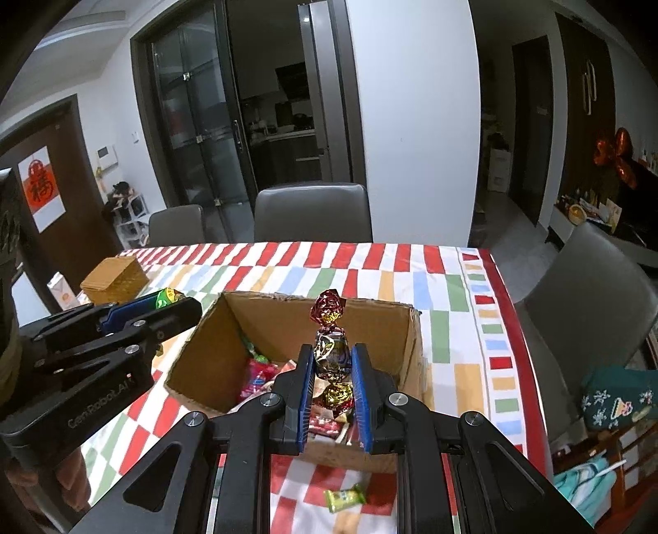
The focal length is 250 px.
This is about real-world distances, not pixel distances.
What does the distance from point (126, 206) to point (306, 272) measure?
1936 mm

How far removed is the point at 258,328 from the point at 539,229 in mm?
2809

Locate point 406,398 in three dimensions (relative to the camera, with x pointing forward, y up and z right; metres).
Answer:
(0.078, -0.039, 0.025)

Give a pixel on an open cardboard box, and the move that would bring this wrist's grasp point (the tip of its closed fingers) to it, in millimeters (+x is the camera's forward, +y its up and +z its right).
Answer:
(205, 353), offset (133, -46, -149)

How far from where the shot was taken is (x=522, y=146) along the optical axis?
6.769 feet

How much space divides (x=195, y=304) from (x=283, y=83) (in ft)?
12.28

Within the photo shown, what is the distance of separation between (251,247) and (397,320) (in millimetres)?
535

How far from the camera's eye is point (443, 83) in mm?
816

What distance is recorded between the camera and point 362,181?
1257 mm

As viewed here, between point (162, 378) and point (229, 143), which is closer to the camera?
point (162, 378)

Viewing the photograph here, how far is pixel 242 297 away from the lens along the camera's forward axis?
292mm

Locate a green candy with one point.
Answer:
[344, 498]

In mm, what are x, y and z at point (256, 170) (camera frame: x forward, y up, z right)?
(1520, 750, -509)

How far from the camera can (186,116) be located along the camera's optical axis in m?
1.26

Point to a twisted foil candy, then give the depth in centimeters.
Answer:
[330, 349], 11.2 centimeters

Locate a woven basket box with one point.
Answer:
(113, 279)

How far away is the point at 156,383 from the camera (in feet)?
1.17

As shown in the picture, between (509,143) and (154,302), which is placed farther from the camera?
(509,143)

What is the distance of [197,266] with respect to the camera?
2.115 ft

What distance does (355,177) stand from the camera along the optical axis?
4.107 ft

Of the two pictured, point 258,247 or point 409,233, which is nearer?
point 258,247
